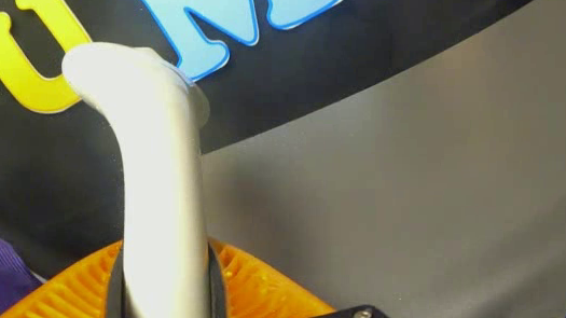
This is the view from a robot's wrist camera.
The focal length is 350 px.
Say the depth of point <219, 153>. Give it in millimeters. A rough figure will do.

~400 mm

What's the camera's distance to point <80, 13> in millimeters? A rough figure will do.

~535 mm

Please tell me the depth of point <130, 307> as seen from the camera. Give it in millimeters. A rough figure will do.

~98 mm

Which is nearer to us in this shot, point <42, 126> or point <201, 5>?

point <201, 5>

Which is nearer in depth, point <175, 29> or point <339, 114>?

point <339, 114>

In three-dimensional space, how far apart are point <201, 5> and point <175, 29> in millimeters? A rough figure will do.

~71 mm

